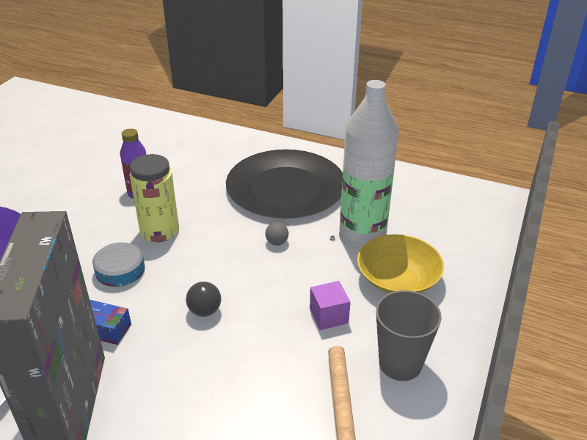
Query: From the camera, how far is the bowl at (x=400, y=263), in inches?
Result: Approximately 46.0 inches.
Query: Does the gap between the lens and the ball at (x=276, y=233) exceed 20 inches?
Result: Yes.
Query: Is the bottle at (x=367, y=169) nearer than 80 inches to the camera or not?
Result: Yes.
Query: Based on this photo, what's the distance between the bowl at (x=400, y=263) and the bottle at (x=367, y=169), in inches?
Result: Approximately 7.5 inches.
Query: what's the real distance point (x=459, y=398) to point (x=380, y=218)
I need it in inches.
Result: Approximately 13.7 inches.
